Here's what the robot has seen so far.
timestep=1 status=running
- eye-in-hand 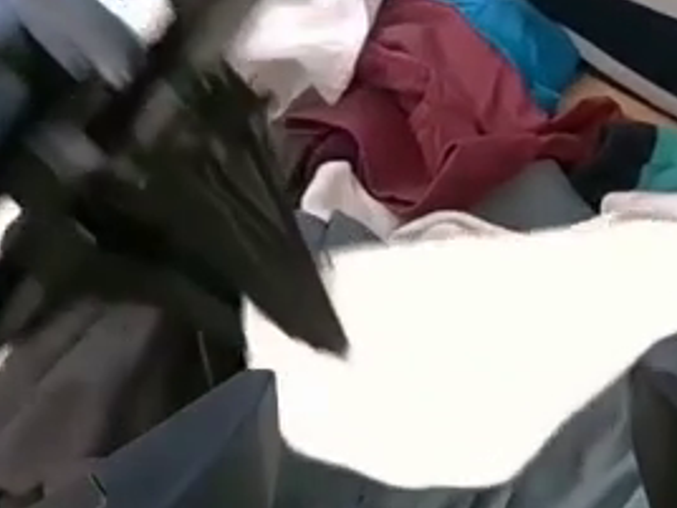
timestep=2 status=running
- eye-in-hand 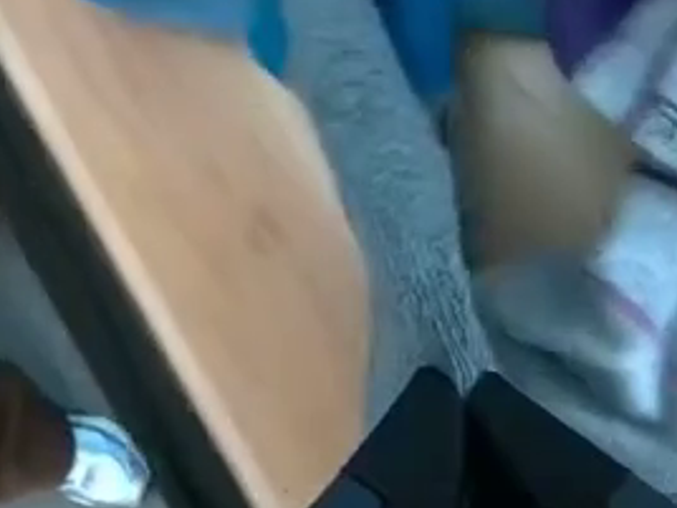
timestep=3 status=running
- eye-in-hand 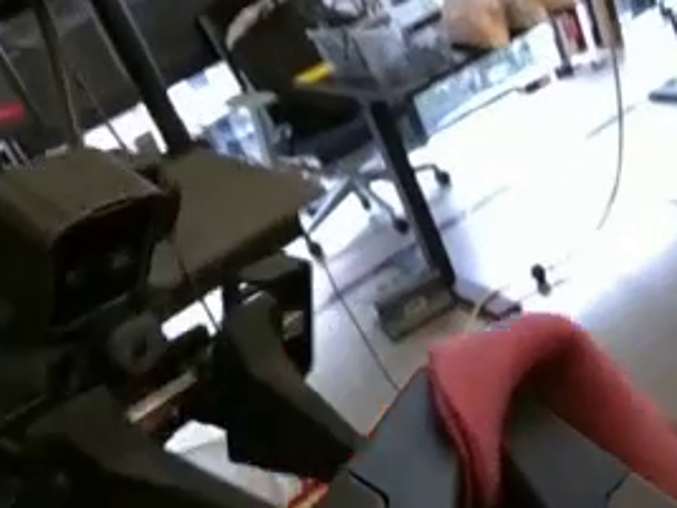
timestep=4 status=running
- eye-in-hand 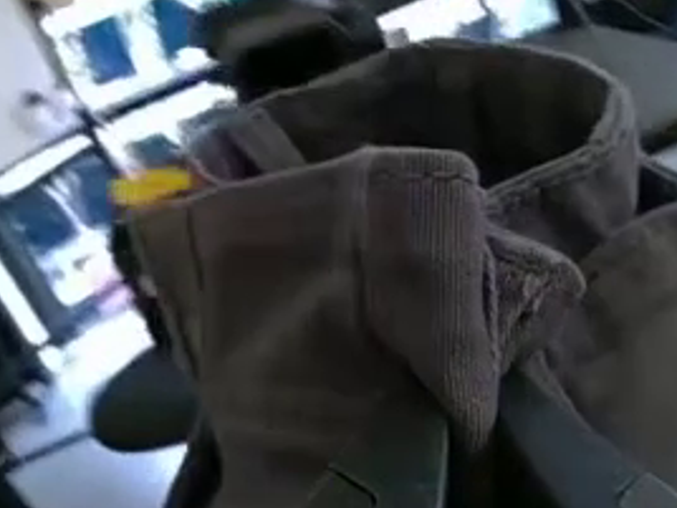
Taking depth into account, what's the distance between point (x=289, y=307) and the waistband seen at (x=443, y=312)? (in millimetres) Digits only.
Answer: 28
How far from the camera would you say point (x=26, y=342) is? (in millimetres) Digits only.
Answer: 3158
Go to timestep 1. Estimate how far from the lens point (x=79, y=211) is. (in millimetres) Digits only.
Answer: 218
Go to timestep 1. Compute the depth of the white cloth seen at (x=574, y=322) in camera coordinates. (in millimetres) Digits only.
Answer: 280
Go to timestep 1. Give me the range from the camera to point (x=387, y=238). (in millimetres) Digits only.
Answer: 353
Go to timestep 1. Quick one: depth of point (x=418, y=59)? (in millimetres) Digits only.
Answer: 438
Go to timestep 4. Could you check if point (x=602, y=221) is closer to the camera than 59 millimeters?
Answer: No
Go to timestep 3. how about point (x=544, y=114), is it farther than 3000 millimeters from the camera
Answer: Yes
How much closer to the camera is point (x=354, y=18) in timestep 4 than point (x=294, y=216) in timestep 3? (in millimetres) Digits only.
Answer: 665
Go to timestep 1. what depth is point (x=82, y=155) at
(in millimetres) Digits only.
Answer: 210
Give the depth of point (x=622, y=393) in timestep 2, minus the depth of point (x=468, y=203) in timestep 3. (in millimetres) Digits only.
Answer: -3061
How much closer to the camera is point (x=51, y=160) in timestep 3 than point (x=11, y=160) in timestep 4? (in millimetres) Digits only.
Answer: 2755
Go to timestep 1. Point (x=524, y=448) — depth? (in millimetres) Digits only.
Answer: 259
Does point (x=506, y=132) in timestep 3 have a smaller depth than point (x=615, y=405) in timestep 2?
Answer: No
